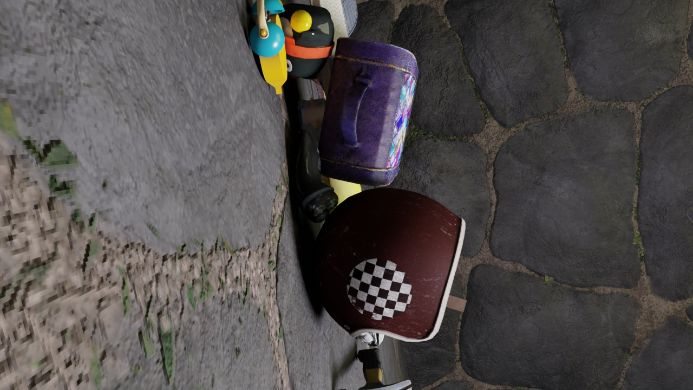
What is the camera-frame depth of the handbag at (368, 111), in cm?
78.9
